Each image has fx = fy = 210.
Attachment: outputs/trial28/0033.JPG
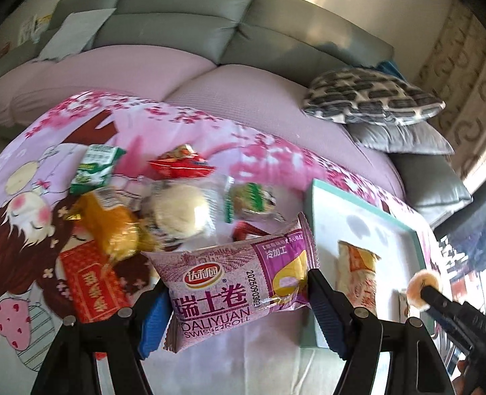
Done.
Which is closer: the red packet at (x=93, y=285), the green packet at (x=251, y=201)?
The red packet.
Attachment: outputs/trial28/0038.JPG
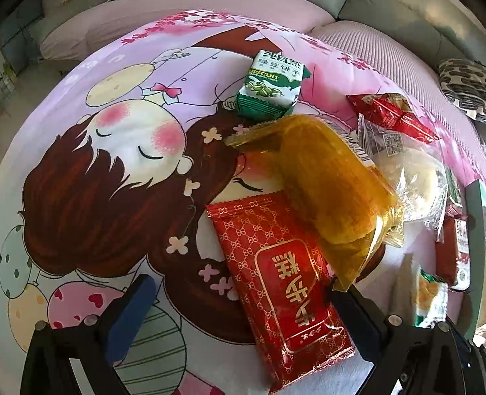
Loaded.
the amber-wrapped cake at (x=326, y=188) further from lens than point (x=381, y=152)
Nope
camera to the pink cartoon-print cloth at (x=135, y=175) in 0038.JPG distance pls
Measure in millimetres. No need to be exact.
Somewhere near 120 mm.
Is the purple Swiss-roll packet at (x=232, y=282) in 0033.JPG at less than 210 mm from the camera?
Yep
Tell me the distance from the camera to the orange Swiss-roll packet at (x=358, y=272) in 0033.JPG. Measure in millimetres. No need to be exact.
That's 201 mm.
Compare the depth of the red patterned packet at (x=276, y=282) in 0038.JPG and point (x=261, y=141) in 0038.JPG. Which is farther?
I think point (x=261, y=141) in 0038.JPG.
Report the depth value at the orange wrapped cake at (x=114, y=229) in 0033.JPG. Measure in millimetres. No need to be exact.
Close to 146 mm.
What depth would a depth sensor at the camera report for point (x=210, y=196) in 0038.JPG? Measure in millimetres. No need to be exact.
It's about 123 mm away.
